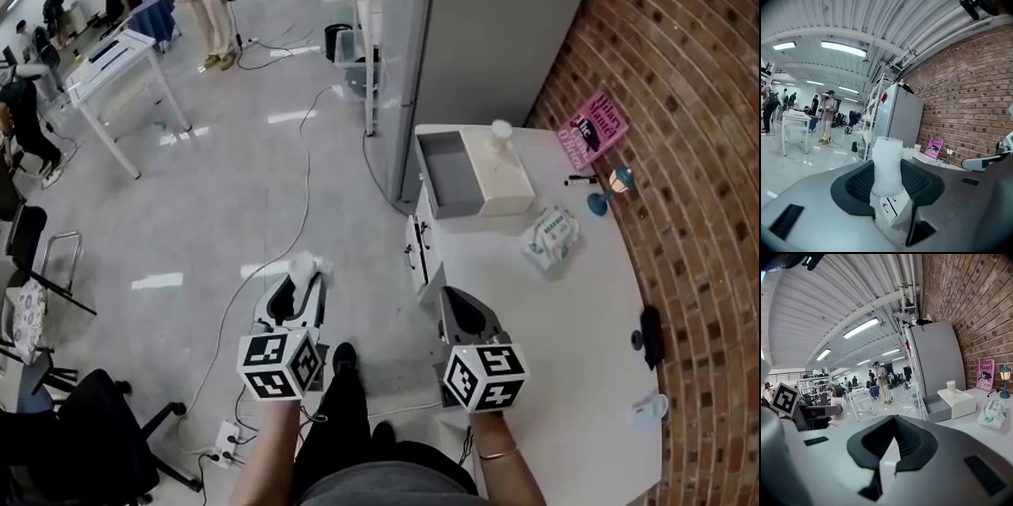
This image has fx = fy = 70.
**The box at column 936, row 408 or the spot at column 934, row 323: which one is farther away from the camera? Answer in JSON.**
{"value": "spot at column 934, row 323"}

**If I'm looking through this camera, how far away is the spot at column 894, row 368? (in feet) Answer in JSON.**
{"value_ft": 13.8}

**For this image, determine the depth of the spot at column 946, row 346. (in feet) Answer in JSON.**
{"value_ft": 2.0}

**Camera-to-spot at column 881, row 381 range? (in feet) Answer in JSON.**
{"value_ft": 8.9}

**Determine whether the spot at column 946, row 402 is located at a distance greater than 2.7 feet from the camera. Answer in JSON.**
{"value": false}

